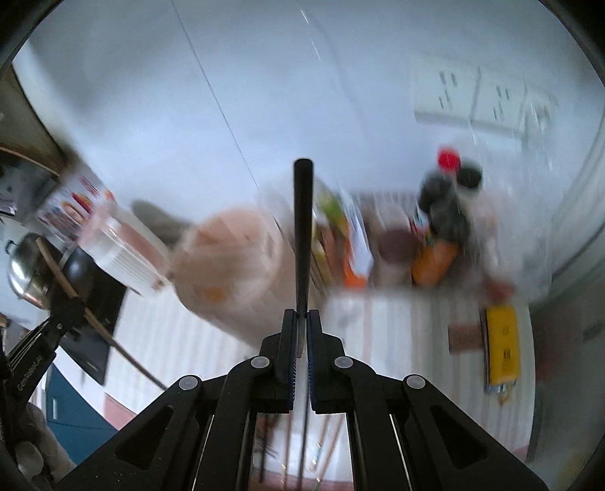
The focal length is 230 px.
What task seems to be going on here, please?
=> Moving thin sticks, possibly chopsticks
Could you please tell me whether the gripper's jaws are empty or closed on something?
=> The jaws are closed on a thin, dark stick.
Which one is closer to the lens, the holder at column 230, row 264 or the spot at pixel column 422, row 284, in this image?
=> the holder at column 230, row 264
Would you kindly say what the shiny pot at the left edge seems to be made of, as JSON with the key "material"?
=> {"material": "metal"}
